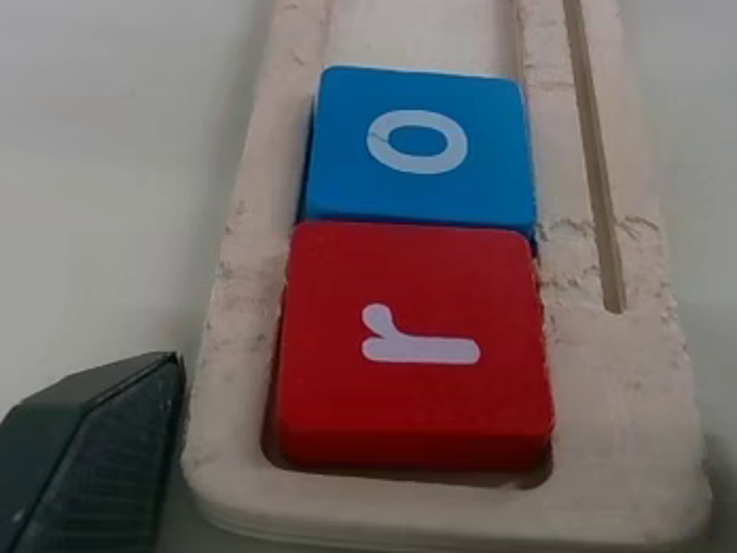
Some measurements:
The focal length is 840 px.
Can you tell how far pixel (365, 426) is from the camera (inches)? Pixel (365, 426) sits 3.3 in from the camera.
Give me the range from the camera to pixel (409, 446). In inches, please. The estimated depth of pixel (409, 446) from the camera is 3.4 in.
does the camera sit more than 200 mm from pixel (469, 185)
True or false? False.
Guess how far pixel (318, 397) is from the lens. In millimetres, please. The z-distance from the camera to pixel (318, 397) is 87 mm.
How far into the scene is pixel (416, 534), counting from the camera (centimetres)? The camera is separated from pixel (416, 534) by 8.4 cm.
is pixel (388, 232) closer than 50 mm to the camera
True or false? False.
